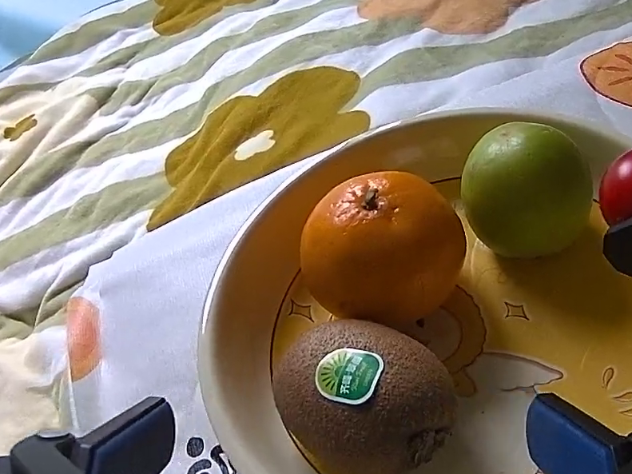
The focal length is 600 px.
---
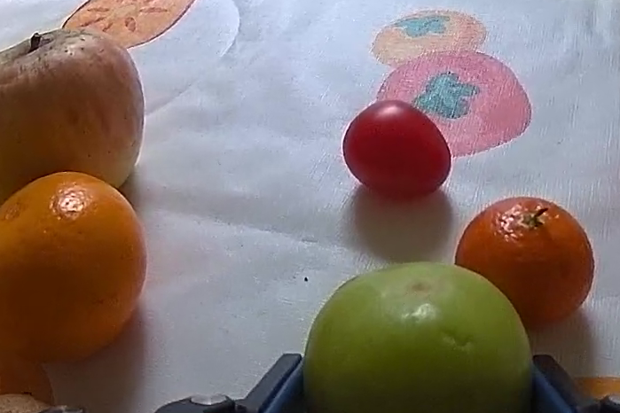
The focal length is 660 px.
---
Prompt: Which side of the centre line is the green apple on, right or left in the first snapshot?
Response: right

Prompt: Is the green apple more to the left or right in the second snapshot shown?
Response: right

